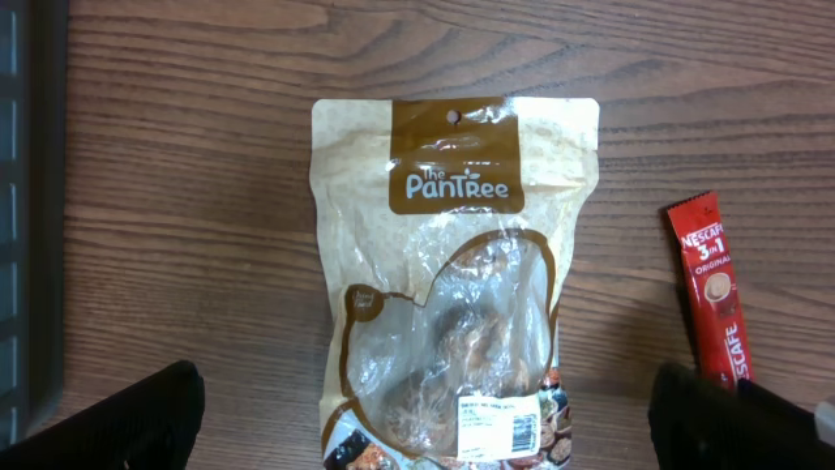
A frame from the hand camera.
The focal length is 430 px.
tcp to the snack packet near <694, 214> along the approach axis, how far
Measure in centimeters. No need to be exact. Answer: 15 centimeters.
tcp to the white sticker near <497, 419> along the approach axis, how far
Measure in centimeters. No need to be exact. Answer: 10 centimeters.
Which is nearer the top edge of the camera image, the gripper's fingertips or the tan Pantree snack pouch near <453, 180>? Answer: The tan Pantree snack pouch near <453, 180>.
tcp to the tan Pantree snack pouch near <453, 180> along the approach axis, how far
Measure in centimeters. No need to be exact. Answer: 14 centimeters.
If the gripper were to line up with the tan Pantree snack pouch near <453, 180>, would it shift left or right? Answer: Right.
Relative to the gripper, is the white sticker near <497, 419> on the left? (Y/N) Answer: N.
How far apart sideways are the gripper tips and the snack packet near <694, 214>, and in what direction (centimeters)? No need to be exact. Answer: 16 centimeters to the right.
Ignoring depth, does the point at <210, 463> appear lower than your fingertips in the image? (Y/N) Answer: Y.
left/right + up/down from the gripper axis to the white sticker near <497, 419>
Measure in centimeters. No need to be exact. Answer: 4 centimeters to the right, 12 centimeters down.
